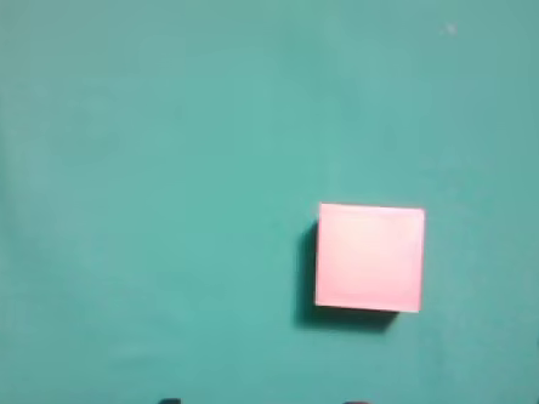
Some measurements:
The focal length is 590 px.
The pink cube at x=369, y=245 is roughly 3.0 cm across.
